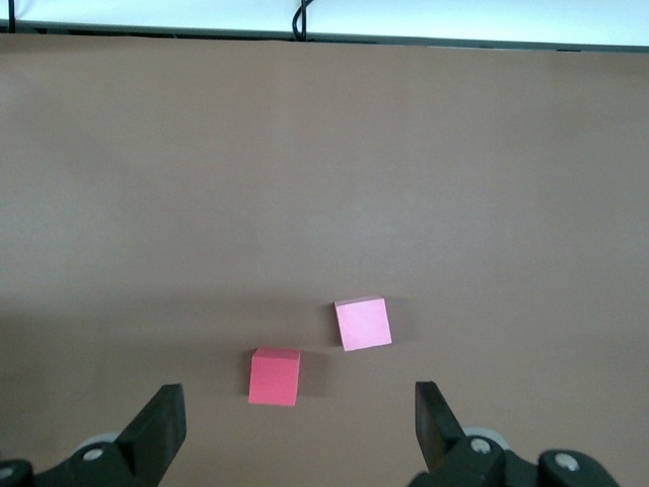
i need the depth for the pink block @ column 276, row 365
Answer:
19.8in
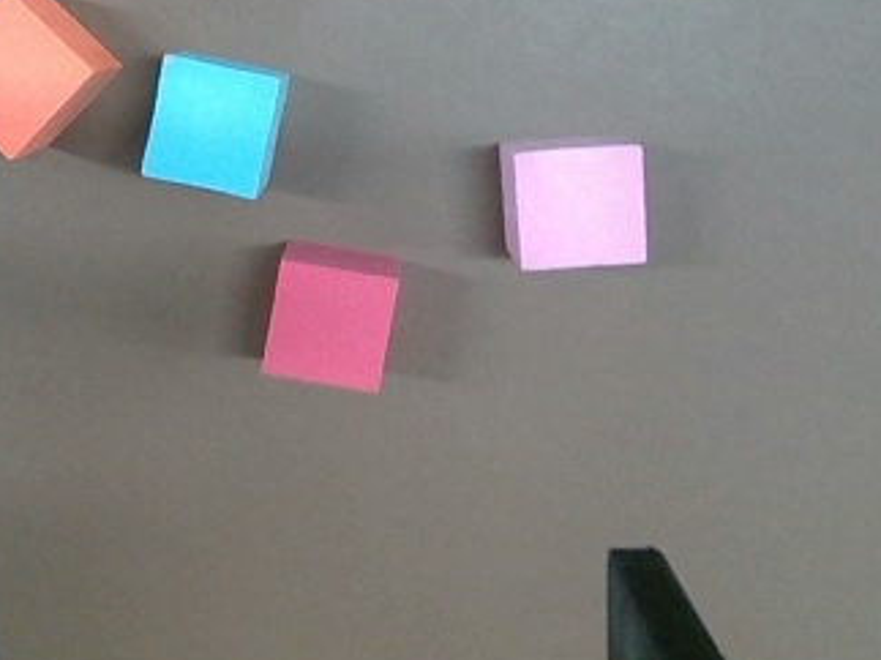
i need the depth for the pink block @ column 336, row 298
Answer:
20.6in
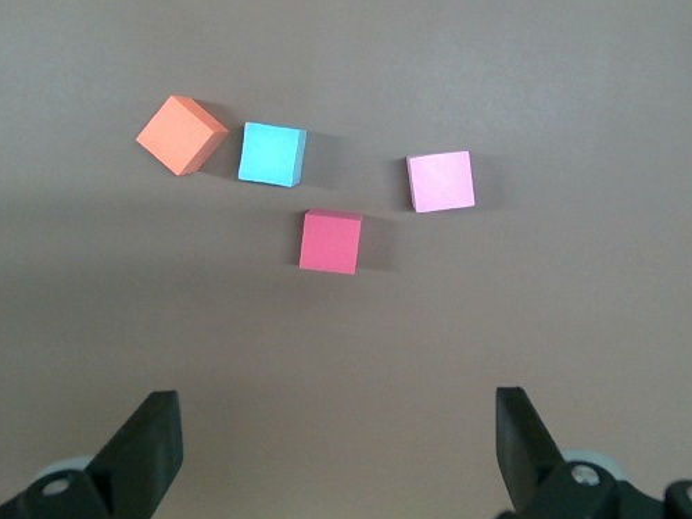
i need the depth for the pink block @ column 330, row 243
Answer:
22.7in
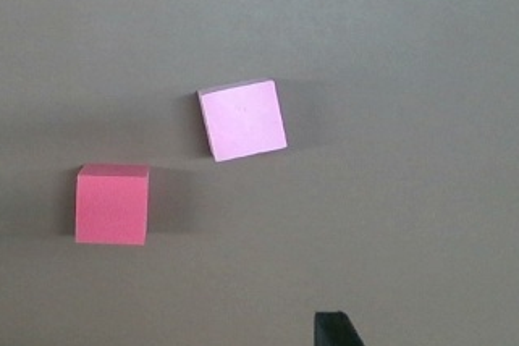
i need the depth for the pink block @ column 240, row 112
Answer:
20.9in
